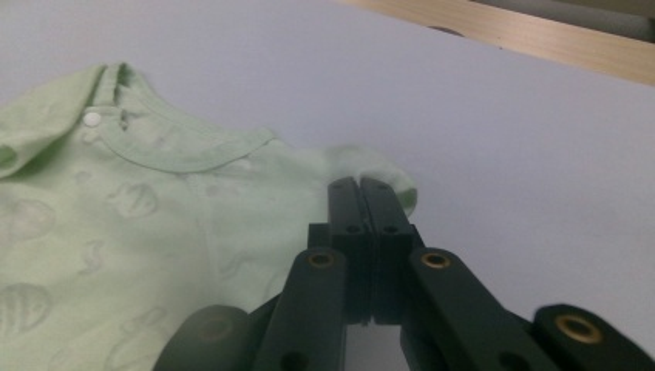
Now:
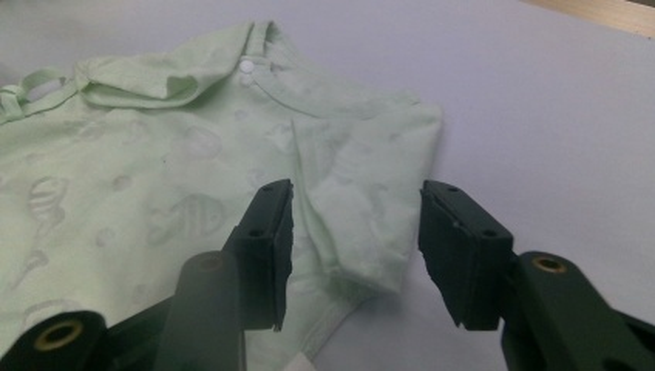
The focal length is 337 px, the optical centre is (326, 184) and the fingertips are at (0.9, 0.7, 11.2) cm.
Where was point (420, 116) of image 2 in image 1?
[271, 157]
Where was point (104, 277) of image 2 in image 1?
out of view
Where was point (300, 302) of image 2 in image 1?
out of view
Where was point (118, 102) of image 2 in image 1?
out of view
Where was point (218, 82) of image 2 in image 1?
[55, 142]
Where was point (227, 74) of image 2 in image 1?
[66, 132]
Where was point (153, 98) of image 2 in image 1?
out of view
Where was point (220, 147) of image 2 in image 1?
[53, 220]
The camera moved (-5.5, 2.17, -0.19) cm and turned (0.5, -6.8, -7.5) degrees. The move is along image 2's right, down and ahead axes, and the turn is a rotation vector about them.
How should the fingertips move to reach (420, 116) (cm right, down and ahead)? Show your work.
In image 1: (271, 157)
Lens distortion: small
Without the rotation = (271, 157) rotated by (-0.5, 6.8, 7.5) degrees = (315, 156)
Disparity in x = 315 - 420 = -105 px
Pixels from centre = 315 - 326 = -11 px
Depth = (focal length * move right - pixels from centre * move ahead) / disparity = (337 * (-5.5) - (-11) * (-0.19)) / (-105) = (-1853.5 - 2.09) / (-105) = -1855.59 / (-105) = 17.7 cm
Right of the camera = (x - centre x) * depth / focal length = (420 - 326) * 17.7 / 337 = 4.9 cm
Down from the camera = (y - centre y) * depth / focal length = (116 - 184) * 17.7 / 337 = -3.6 cm
Offset = (right, down, depth) - fingertips = (4.9, -3.6, 17.7) - (0.9, 0.7, 11.2) = (4.0, -4.3, 6.5) cm
Would the fingertips close on that exact spot? no
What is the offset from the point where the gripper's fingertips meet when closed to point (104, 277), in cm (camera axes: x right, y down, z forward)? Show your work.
In image 1: out of view, so can't triangulate
Estimated depth ≈ 13.3 cm
Right of the camera = (x - centre x) * depth / focal length = (104 - 326) * 13.3 / 337 = -8.8 cm
Down from the camera = (y - centre y) * depth / focal length = (277 - 184) * 13.3 / 337 = 3.7 cm
Offset = (right, down, depth) - fingertips = (-8.8, 3.7, 13.3) - (0.9, 0.7, 11.2) = (-9.7, 3.0, 2.1) cm
Would the fingertips close on that exact spot? no
